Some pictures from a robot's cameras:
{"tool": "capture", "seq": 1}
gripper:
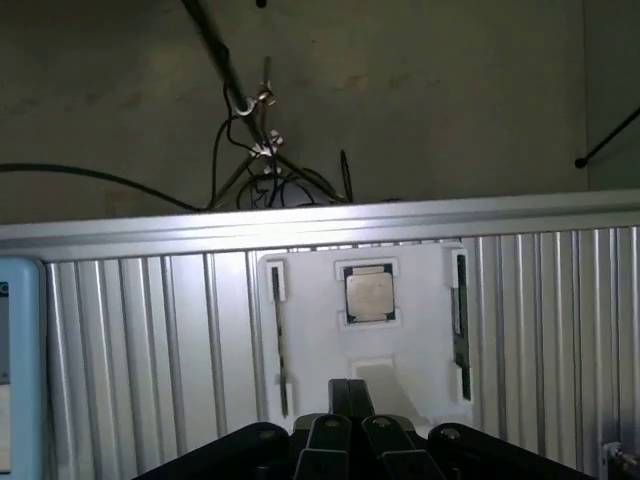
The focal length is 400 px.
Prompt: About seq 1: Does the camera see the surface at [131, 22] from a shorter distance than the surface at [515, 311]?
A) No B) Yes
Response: A

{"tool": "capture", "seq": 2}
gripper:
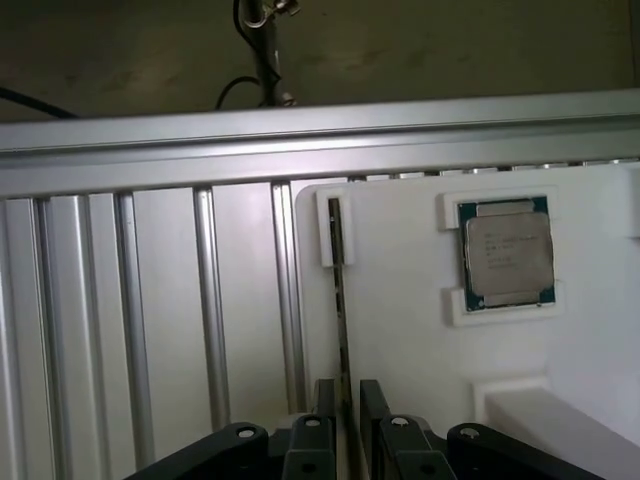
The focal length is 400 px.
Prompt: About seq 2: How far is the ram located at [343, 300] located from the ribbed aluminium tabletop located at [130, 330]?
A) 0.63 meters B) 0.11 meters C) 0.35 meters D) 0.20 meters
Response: B

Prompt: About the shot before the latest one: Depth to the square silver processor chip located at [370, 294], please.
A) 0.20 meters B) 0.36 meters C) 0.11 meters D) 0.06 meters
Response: B

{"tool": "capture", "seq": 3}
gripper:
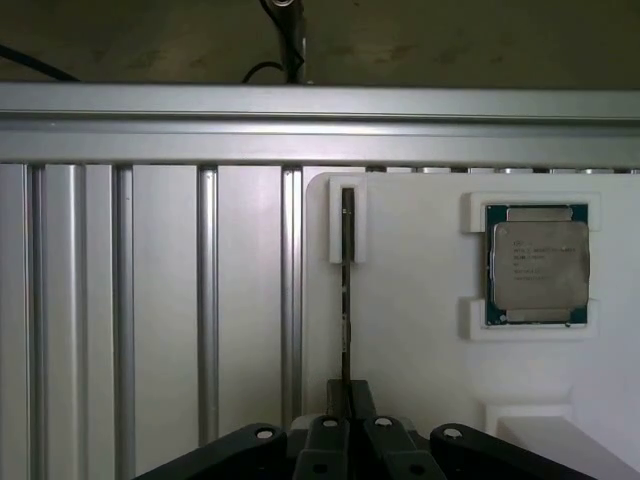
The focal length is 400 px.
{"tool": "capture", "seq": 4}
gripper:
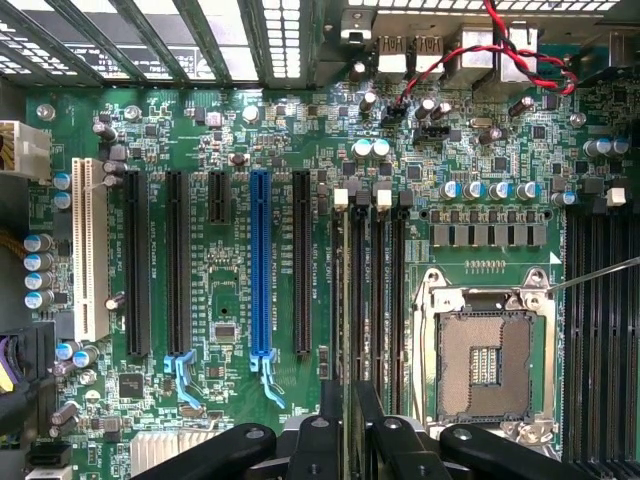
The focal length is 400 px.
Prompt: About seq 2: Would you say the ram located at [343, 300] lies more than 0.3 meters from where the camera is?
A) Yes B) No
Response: B

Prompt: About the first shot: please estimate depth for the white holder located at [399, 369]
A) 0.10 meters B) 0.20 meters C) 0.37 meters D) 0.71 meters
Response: C

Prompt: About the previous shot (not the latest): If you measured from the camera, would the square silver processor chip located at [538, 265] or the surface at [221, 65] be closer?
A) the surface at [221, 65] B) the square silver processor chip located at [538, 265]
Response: B

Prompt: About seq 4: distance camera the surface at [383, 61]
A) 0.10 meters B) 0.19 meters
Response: B

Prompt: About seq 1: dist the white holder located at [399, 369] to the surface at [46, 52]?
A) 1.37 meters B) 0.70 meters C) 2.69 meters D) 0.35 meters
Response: A

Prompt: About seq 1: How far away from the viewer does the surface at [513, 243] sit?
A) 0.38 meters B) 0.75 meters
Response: A

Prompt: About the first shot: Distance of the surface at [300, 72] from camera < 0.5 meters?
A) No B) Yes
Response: A

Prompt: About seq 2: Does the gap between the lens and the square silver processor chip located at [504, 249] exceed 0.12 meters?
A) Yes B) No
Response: A

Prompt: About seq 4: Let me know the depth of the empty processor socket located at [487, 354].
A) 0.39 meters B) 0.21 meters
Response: B

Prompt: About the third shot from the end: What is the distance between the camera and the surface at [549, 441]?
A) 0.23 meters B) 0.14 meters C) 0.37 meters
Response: B

